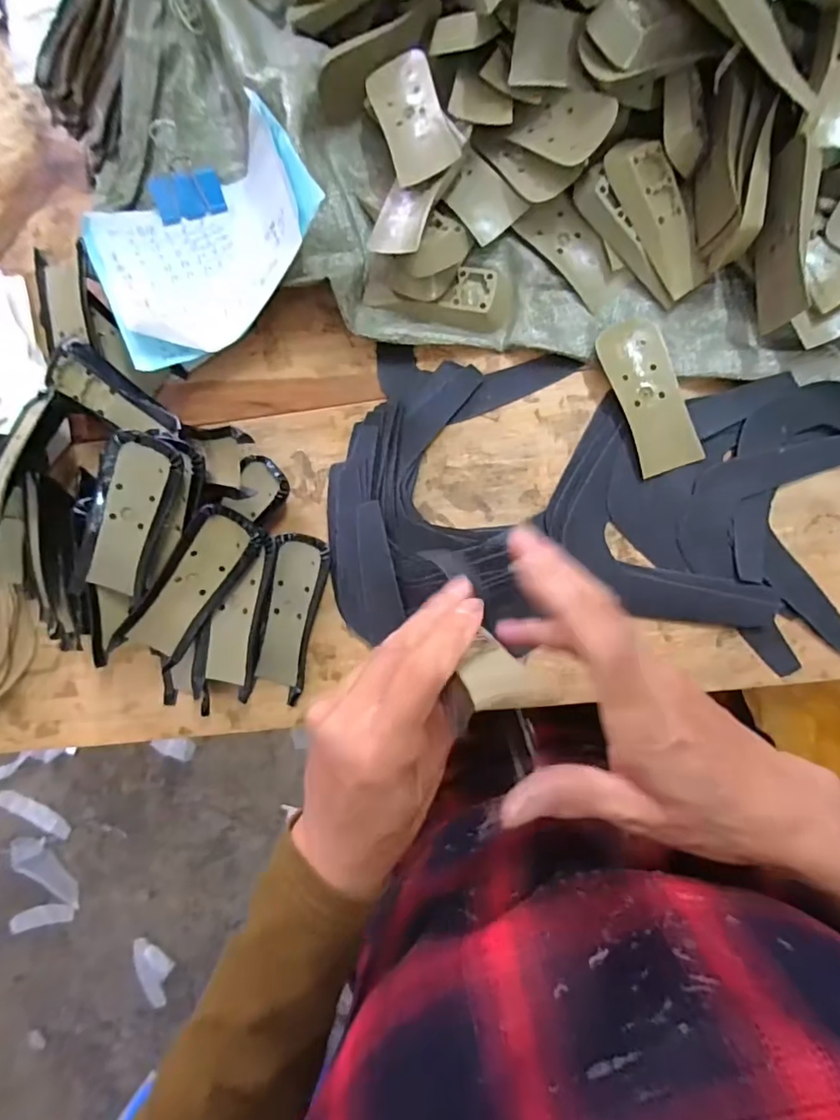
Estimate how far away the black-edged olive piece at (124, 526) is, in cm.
34.5
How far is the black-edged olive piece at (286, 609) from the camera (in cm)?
37.3
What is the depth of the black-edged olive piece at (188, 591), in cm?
35.4
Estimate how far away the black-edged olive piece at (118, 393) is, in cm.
38.4
